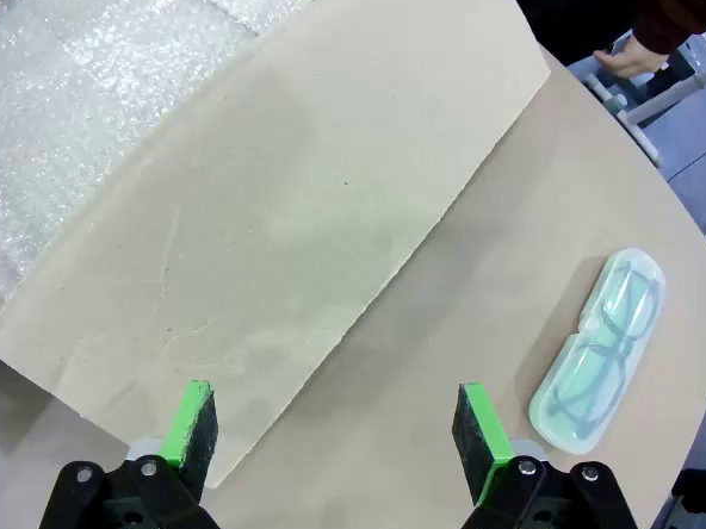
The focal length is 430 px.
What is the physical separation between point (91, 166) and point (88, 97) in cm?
4.9

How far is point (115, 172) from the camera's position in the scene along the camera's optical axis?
132mm

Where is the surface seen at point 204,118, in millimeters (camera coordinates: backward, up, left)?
(-145, 53, 54)

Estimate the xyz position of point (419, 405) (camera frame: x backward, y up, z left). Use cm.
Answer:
(-24.5, -8.4, -3.9)

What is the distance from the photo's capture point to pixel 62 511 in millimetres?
65

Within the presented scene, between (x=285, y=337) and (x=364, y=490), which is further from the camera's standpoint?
(x=364, y=490)

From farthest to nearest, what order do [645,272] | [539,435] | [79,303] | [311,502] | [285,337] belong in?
[645,272] → [539,435] → [311,502] → [285,337] → [79,303]

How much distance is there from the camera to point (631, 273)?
29.0cm

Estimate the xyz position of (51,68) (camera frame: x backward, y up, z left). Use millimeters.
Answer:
(-216, 132, 201)

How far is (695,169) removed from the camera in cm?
147.7

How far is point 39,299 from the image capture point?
0.12m

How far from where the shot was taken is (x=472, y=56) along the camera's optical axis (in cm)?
21.0

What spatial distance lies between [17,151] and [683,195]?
6.716 feet

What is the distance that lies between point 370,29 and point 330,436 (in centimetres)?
21.3

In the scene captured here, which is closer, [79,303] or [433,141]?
[79,303]

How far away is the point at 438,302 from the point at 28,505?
29.9cm

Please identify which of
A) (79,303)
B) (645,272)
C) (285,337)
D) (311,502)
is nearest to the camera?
(79,303)

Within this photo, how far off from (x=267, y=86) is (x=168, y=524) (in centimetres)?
14.8

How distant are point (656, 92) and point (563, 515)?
1896 mm

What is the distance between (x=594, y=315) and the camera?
27.5 cm

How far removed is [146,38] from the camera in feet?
0.76

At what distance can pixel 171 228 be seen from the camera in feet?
0.48

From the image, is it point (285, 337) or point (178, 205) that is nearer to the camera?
point (178, 205)
